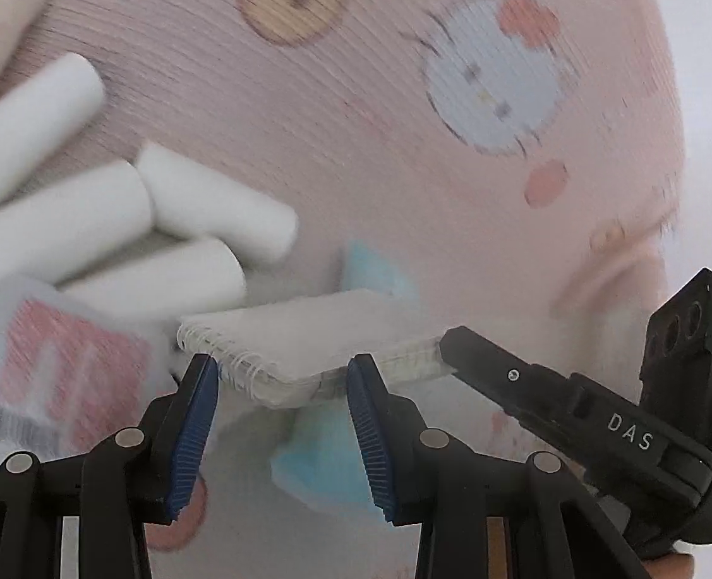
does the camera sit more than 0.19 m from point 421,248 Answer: Yes
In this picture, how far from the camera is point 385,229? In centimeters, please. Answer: Approx. 35.6 cm
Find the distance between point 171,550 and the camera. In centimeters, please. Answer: Approx. 15.2 cm
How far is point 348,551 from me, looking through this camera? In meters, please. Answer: Approx. 0.229 m
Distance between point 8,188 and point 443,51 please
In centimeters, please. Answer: Approx. 30.6 cm
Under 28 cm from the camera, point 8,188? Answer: Yes
